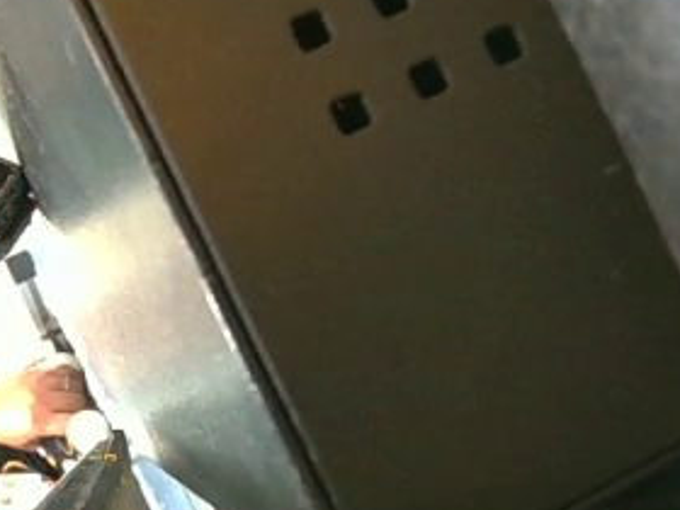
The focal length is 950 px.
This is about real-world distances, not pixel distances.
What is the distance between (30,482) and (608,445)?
100.7cm

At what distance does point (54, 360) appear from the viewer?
1023mm

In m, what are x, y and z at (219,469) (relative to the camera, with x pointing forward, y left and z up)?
(0.079, 0.010, -0.018)

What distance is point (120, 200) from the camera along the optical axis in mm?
66

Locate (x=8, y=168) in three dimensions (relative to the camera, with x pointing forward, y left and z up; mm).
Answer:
(149, 53, 14)

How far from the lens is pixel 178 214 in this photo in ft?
0.171

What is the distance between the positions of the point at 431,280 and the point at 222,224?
0.012 meters

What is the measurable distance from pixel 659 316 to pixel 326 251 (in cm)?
2.0

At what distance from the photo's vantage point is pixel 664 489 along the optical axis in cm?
6.9

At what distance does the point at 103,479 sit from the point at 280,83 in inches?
3.17

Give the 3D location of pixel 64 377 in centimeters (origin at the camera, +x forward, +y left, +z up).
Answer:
(100.7, 30.2, -13.4)

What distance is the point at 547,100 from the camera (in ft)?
0.187

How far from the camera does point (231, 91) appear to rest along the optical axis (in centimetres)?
5.2

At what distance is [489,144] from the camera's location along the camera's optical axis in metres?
0.056

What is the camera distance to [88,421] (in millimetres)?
991

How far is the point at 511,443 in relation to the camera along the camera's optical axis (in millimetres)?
54

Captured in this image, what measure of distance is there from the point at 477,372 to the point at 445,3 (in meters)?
0.021
